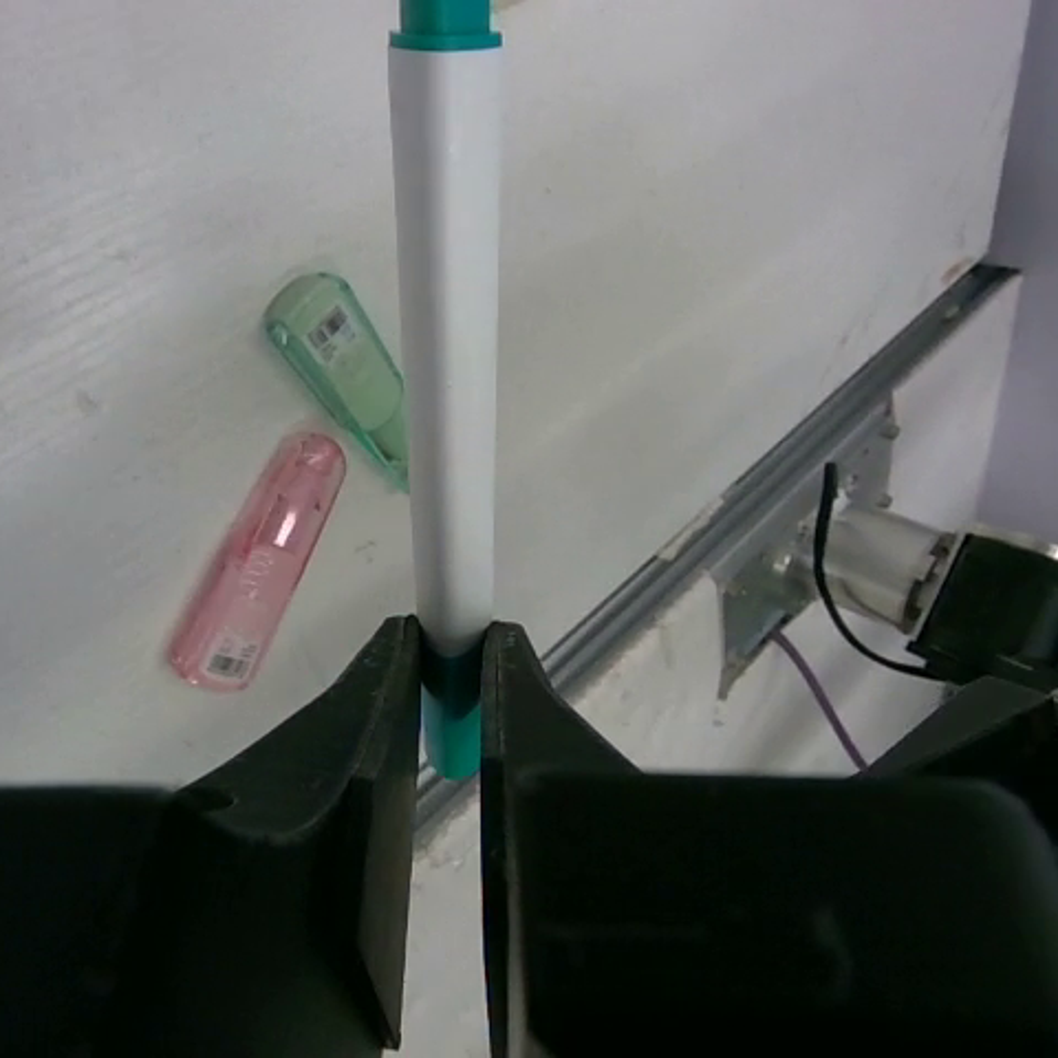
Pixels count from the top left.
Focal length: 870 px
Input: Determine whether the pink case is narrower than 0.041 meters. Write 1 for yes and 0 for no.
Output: 1
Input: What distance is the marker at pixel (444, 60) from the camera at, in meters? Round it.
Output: ~0.09 meters
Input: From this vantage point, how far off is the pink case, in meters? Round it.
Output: ~0.26 meters
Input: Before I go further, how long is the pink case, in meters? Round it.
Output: ~0.08 meters
